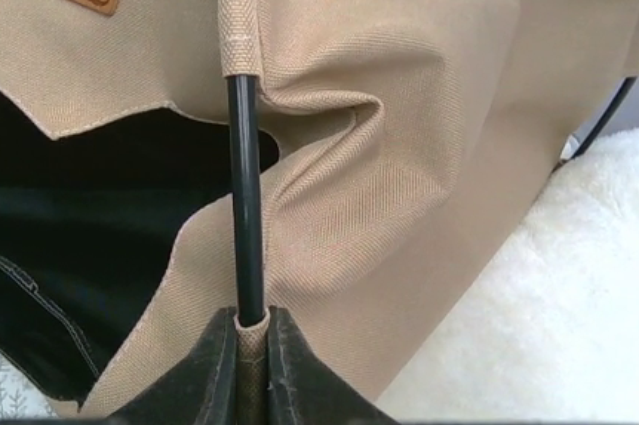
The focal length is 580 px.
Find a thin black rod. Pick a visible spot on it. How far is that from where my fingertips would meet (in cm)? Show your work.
Where the fingertips would meet: pixel (254, 321), depth ≈ 14.9 cm
Thin black rod: pixel (240, 88), depth ≈ 11.9 cm
Ahead = object depth - fingertip depth = 11.9 - 14.9 = -3.0 cm
Right of the fingertips ≈ -0.3 cm
Down from the fingertips ≈ -5.2 cm
Straight-line distance = sqrt(ahead^2 + right^2 + down^2) = sqrt((-3.0)^2 + (-0.3)^2 + (-5.2)^2) = 6.0 cm
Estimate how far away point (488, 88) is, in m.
0.19
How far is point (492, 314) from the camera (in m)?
0.35
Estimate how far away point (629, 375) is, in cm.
34.0
